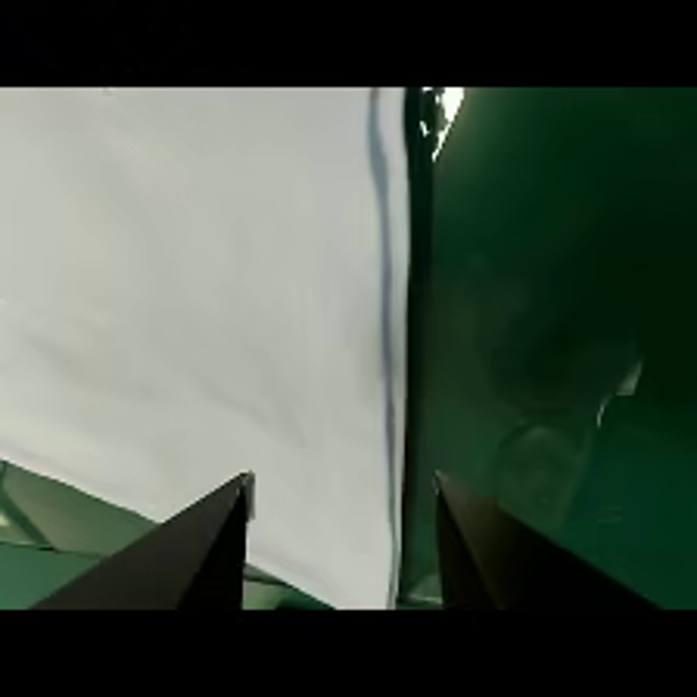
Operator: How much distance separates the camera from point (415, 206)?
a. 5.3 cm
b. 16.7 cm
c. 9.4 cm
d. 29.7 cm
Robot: b
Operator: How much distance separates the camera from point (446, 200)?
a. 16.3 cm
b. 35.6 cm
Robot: a
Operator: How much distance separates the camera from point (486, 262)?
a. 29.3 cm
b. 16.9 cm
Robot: b
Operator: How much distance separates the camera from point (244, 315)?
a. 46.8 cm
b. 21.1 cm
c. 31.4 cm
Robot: b
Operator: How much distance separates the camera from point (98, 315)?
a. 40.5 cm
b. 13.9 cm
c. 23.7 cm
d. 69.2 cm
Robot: c
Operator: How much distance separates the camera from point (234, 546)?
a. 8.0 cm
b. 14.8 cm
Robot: b
